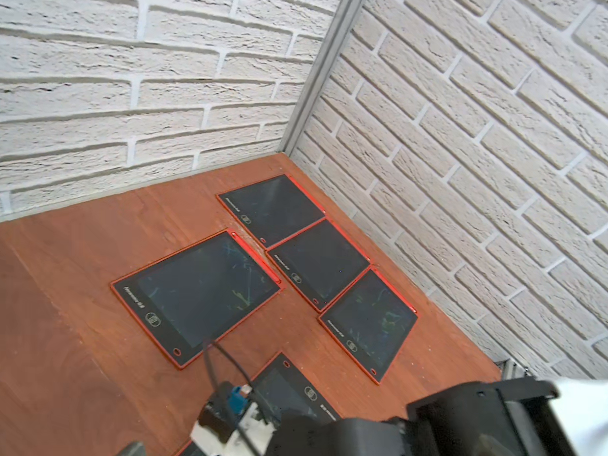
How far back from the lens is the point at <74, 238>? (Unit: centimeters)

46.2

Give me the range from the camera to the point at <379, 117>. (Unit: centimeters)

72.1

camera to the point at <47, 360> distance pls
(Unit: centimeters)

35.4

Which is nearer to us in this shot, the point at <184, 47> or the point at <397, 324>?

point at <184, 47>

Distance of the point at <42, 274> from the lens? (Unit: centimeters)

41.3

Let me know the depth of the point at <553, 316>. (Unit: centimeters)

61.8

